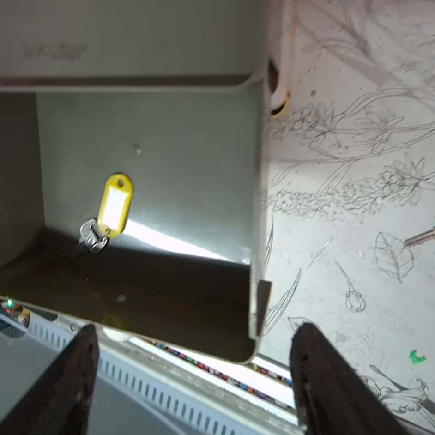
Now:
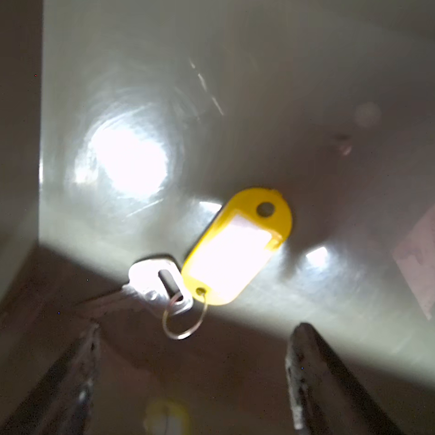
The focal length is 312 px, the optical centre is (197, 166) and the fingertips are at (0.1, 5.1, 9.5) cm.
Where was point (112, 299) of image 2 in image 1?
[78, 249]
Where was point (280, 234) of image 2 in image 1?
[128, 193]
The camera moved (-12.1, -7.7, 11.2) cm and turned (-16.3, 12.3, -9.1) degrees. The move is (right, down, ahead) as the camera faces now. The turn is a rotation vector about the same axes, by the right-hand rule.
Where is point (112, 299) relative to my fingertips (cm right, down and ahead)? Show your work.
Match in image 1: (78, 249)
Lens distortion: small
With the camera's turn undone = (78, 249) rotated by (16.3, -12.3, 9.1) degrees = (-8, 136)
Shift in y = 136 - 299 = -163 px
Pixels from centre = 136 - 166 = -30 px
Depth = (focal length × move down - pixels from centre × move ahead) / shift = (312 × (-7.7) - (-30) × 11.2) / (-163) = (-2402.4 - (-336)) / (-163) = -2066.4 / (-163) = 12.7 cm
Right of the camera ≈ -3.4 cm
Down from the camera ≈ 5.0 cm
Offset = (right, down, depth) - fingertips = (-3.4, 5.0, 12.7) - (0.1, 5.1, 9.5) = (-3.5, -0.1, 3.2) cm
Between the fingers? no
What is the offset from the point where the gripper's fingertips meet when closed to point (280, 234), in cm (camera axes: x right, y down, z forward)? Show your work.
Match in image 1: (128, 193)
Lens distortion: small
With the camera's turn undone = (128, 193) rotated by (16.3, -12.3, 9.1) degrees = (54, 84)
Shift in x = 54 - 280 = -226 px
Pixels from centre = 54 - 197 = -143 px
Depth = (focal length × move right - pixels from centre × move ahead) / shift = (312 × (-12.1) - (-143) × 11.2) / (-226) = (-3775.2 - (-1601.6)) / (-226) = -2173.6 / (-226) = 9.6 cm
Right of the camera ≈ 2.6 cm
Down from the camera ≈ 1.9 cm
Offset = (right, down, depth) - fingertips = (2.6, 1.9, 9.6) - (0.1, 5.1, 9.5) = (2.5, -3.2, 0.1) cm
Between the fingers? no
